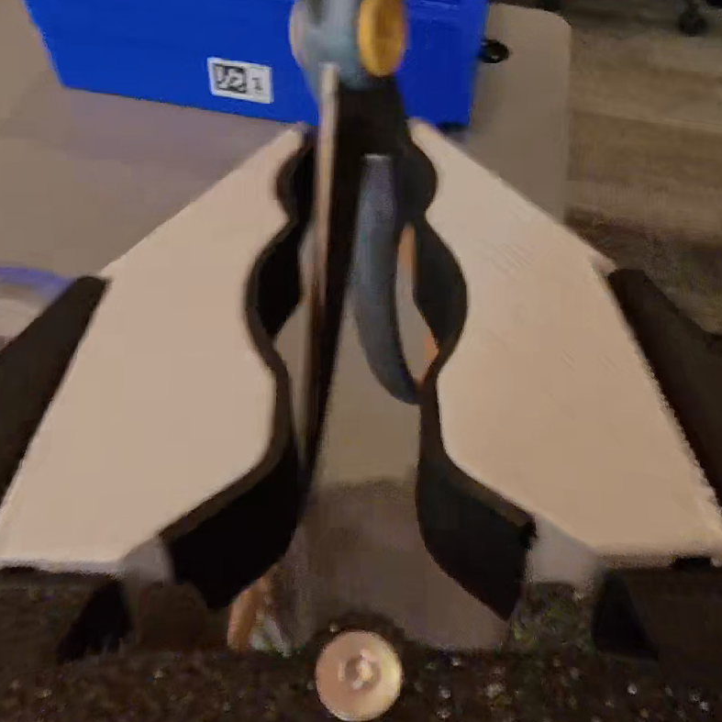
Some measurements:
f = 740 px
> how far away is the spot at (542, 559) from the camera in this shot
71 mm.
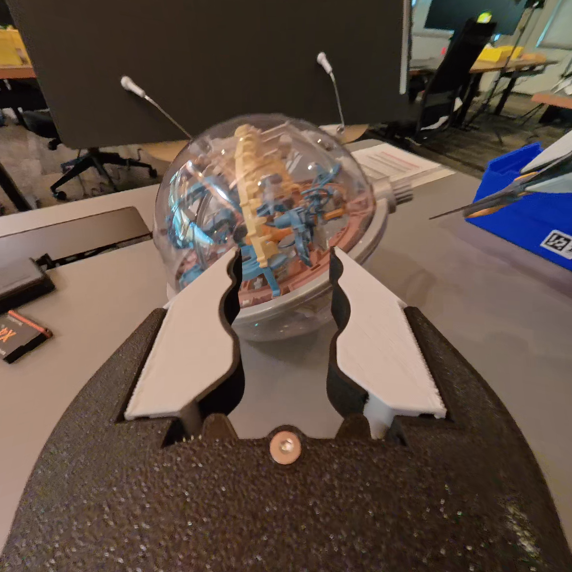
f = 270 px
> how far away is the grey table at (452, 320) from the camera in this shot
320 mm.
